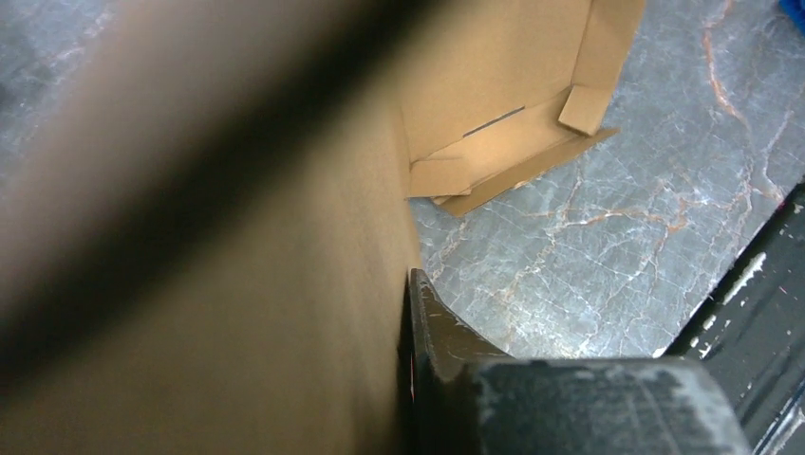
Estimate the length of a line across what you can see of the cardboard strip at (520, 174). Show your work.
Real size ≈ 13.5 cm
Edge pixels: (447, 211), (615, 128)
Apparent size = √((615 - 447)² + (211 - 128)²) = 187 px
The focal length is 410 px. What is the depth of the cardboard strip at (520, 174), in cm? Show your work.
Distance = focal length · real size / apparent size = 410 · 13.5 / 187 = 29.6 cm
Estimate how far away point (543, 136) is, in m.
0.282
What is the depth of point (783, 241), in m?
0.265
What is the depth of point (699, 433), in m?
0.030
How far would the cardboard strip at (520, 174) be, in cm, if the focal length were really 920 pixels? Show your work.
Distance = focal length · real size / apparent size = 920 · 13.5 / 187 = 66.4 cm
